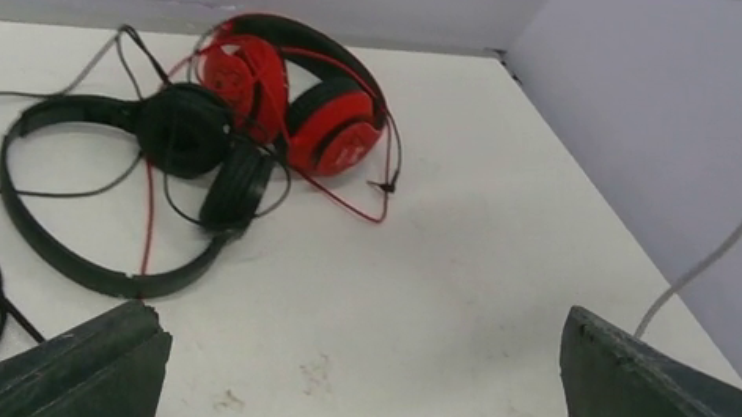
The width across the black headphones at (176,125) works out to 0.165 metres.
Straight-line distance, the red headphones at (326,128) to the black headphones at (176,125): 0.118 metres.
